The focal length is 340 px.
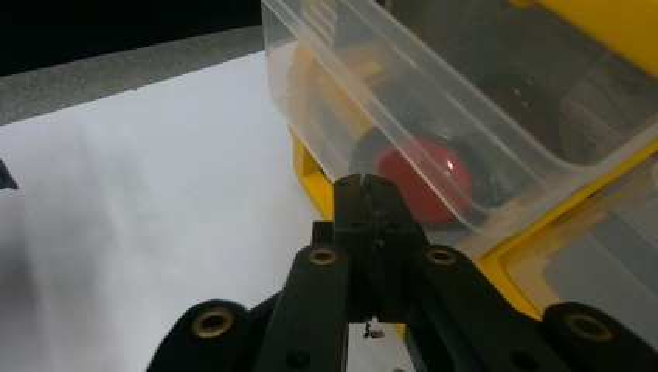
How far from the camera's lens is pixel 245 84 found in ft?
1.11

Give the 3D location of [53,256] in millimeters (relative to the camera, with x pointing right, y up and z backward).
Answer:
(-193, -50, -235)

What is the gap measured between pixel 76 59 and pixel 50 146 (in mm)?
1087

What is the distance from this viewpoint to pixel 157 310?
0.729ft

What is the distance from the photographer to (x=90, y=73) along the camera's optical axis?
1.17 m

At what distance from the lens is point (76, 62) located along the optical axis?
1.12m

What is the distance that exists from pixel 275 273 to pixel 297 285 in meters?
0.18

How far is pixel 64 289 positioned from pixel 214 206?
11.0 centimetres

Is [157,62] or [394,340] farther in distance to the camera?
[157,62]

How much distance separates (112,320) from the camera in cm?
21.7

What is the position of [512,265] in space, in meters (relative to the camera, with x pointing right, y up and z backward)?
(0.067, -0.029, -0.123)

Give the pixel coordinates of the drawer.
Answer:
(466, 101)

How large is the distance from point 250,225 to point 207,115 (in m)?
0.12

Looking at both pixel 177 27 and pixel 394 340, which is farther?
pixel 177 27

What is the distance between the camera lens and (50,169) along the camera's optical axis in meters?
0.27

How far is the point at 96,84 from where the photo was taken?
119.6 cm

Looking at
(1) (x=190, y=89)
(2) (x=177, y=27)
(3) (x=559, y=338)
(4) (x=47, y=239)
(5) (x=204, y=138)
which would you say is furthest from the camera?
(2) (x=177, y=27)

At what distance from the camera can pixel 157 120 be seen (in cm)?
30.5
